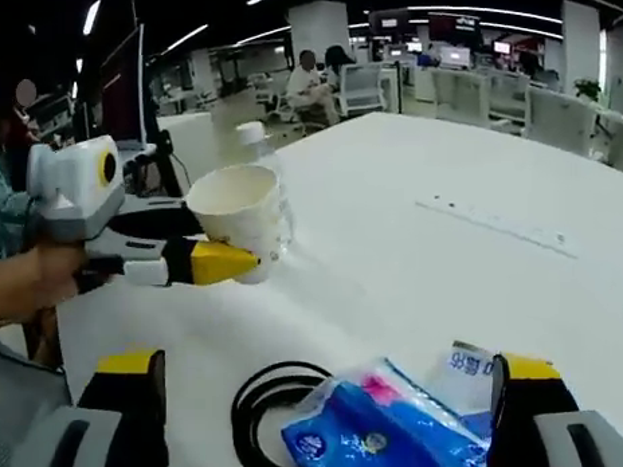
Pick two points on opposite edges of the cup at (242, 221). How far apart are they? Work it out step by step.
Real span: about 5.5 cm
Endpoints: (215, 240), (279, 197)
Span in the image = sqrt((279 - 215)^2 + (240 - 197)^2) = 77 px
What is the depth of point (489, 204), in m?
0.431
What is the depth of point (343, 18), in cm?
463.7
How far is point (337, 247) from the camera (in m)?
0.385
